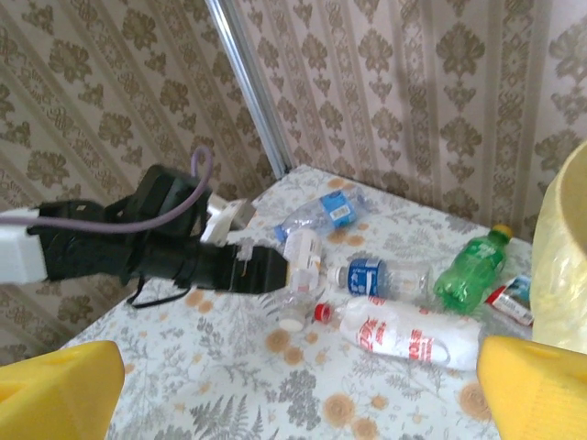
### What distance separates the spot at pixel (470, 314) from the camera? A rough figure will do.
approximately 51 centimeters

### Determine the distance from the spot at pixel (501, 169) to the spot at pixel (289, 44). A rough figure will do.
approximately 46 centimeters

### please estimate depth for the spot at pixel (501, 169)
A rough figure will do.
approximately 55 centimeters

### How far is the spot at pixel (199, 401) from the spot at pixel (552, 20)? A rough figure will do.
approximately 67 centimeters

